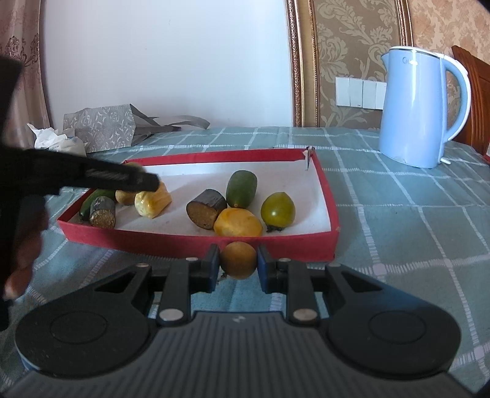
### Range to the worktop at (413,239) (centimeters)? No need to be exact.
19

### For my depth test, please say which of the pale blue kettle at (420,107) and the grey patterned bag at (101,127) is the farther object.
grey patterned bag

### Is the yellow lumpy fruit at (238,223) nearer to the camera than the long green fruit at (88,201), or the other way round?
yellow lumpy fruit

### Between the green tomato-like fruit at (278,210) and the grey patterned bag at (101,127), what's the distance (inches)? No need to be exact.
23

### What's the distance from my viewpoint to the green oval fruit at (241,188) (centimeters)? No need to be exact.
25

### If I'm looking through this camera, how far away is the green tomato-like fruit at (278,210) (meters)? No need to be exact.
0.22

